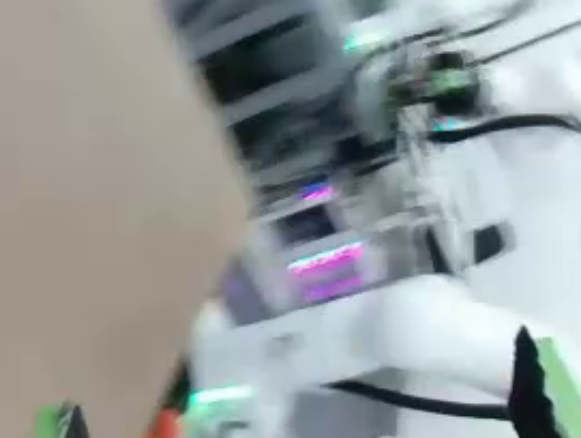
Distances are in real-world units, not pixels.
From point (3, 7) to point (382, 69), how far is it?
6.682ft

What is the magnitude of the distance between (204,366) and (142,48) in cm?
44.9

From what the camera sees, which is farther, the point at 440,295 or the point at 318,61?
the point at 318,61

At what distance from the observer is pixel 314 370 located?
1.040m

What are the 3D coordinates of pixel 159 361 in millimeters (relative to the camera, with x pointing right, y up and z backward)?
(-139, -154, -818)

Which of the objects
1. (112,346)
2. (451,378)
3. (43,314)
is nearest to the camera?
(43,314)

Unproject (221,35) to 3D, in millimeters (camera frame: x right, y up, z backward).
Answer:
(-241, 647, -2689)

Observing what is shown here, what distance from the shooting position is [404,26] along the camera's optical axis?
2613mm

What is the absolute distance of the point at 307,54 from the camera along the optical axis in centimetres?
280.5

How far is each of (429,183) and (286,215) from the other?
2.168ft

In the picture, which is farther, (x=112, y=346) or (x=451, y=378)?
(x=451, y=378)

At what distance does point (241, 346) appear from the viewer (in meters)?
1.078

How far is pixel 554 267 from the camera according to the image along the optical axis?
357.8cm

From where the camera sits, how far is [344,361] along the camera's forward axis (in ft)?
3.377

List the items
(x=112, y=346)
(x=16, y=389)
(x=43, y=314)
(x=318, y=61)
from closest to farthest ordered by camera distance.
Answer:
1. (x=16, y=389)
2. (x=43, y=314)
3. (x=112, y=346)
4. (x=318, y=61)

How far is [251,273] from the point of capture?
317.5cm

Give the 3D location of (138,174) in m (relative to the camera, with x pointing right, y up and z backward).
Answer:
(-0.175, 0.050, -0.884)

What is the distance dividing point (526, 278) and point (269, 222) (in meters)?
1.346

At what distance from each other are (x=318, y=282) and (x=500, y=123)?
2.278 m

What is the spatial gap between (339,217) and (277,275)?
407 mm

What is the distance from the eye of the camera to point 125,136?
882 mm

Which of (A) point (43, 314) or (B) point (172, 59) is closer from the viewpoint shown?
(A) point (43, 314)

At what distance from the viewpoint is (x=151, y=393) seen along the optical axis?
785 mm
